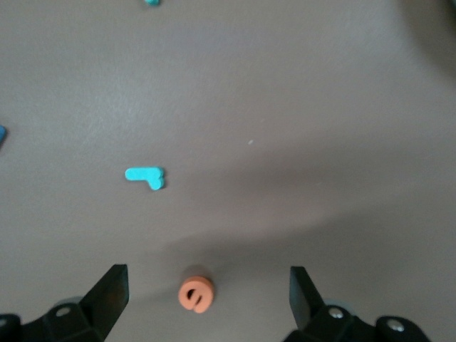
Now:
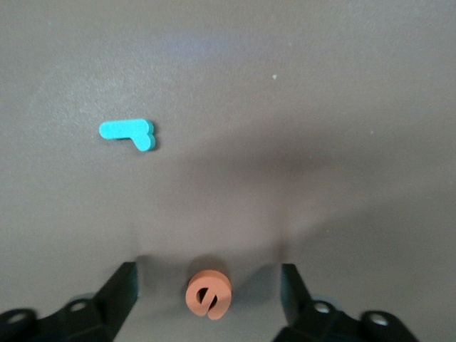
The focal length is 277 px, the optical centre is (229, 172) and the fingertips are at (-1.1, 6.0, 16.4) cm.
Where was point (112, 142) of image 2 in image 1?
[133, 183]
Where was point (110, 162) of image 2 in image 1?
[130, 197]
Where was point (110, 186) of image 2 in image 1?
[129, 213]
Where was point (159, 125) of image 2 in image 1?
[167, 171]
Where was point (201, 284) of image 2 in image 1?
[190, 286]
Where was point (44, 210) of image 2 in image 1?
[78, 227]
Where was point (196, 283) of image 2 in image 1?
[187, 285]
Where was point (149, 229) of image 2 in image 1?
[155, 243]
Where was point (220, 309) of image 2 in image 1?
[203, 305]
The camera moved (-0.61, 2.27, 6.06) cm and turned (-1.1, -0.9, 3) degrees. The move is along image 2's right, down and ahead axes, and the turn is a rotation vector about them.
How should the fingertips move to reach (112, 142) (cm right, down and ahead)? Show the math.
In image 1: (133, 183)
Lens distortion: small
With the camera's turn undone = (133, 183) rotated by (1.1, 0.9, -3) degrees = (138, 182)
Disparity in y = 182 - 142 = 40 px
Pixels from centre = 182 - 172 = 10 px
Depth = (focal length · move down - pixels from centre · move ahead) / disparity = (277 · 2.27 - 10 · 6.06) / 40 = (628.79 - 60.6) / 40 = 568.19 / 40 = 14.2 cm
Right of the camera = (x - centre x) · depth / focal length = (112 - 229) · 14.2 / 277 = -6.0 cm
Down from the camera = (y - centre y) · depth / focal length = (142 - 172) · 14.2 / 277 = -1.5 cm
Offset = (right, down, depth) - fingertips = (-6.0, -1.5, 14.2) - (-1.1, 6.0, 16.4) = (-4.9, -7.5, -2.2) cm
Would closing now pinch that exact spot? no
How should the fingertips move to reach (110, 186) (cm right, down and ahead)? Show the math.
In image 1: (129, 213)
Lens distortion: small
With the camera's turn undone = (129, 213) rotated by (1.1, 0.9, -3) degrees = (136, 212)
Disparity in x = 136 - 110 = 26 px
Pixels from centre = 136 - 229 = -93 px
Depth = (focal length · move right - pixels from centre · move ahead) / disparity = (277 · (-0.61) - (-93) · 6.06) / 26 = (-168.97 - (-563.58)) / 26 = 394.61 / 26 = 15.2 cm
Right of the camera = (x - centre x) · depth / focal length = (110 - 229) · 15.2 / 277 = -6.5 cm
Down from the camera = (y - centre y) · depth / focal length = (186 - 172) · 15.2 / 277 = 0.8 cm
Offset = (right, down, depth) - fingertips = (-6.5, 0.8, 15.2) - (-1.1, 6.0, 16.4) = (-5.4, -5.2, -1.2) cm
Would closing now pinch that exact spot? no
